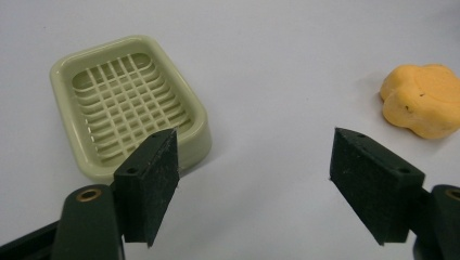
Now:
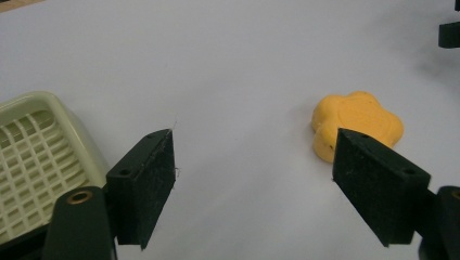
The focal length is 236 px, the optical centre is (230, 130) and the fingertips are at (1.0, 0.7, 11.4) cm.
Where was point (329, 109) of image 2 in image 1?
[404, 76]
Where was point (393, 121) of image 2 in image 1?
out of view
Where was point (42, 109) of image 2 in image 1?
[141, 52]
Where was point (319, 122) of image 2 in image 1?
[392, 88]
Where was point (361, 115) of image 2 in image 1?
[438, 82]
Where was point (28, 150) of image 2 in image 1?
[129, 83]
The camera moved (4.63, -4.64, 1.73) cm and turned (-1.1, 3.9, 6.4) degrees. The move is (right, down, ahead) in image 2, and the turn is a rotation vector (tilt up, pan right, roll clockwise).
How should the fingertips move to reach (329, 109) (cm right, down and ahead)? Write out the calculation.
In image 1: (404, 76)
Lens distortion: small
With the camera's turn undone = (404, 76) rotated by (1.1, -3.9, -6.4) degrees = (374, 56)
Disparity in y = 56 − 109 = -53 px
Pixels from centre = 56 − 130 = -74 px
Depth = (focal length × move down − pixels from centre × move ahead) ÷ disparity = (236 × (-4.64) − (-74) × 1.73) ÷ (-53) = (-1095.04 − (-128.02)) ÷ (-53) = -967.02 ÷ (-53) = 18.2 cm
Right of the camera = (x − centre x) × depth ÷ focal length = (329 − 230) × 18.2 ÷ 236 = 7.6 cm
Down from the camera = (y − centre y) × depth ÷ focal length = (109 − 130) × 18.2 ÷ 236 = -1.6 cm
Offset = (right, down, depth) − fingertips = (7.6, -1.6, 18.2) − (1.0, 0.7, 11.4) = (6.6, -2.3, 6.8) cm
Would the fingertips close on that exact spot? no
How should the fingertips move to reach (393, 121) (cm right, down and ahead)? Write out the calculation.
In image 1: out of view, so can't triangulate
Estimated depth ≈ 17.2 cm
Right of the camera = (x − centre x) × depth ÷ focal length = (393 − 230) × 17.2 ÷ 236 = 11.9 cm
Down from the camera = (y − centre y) × depth ÷ focal length = (121 − 130) × 17.2 ÷ 236 = -0.7 cm
Offset = (right, down, depth) − fingertips = (11.9, -0.7, 17.2) − (1.0, 0.7, 11.4) = (10.9, -1.4, 5.8) cm
Would the fingertips close on that exact spot? no
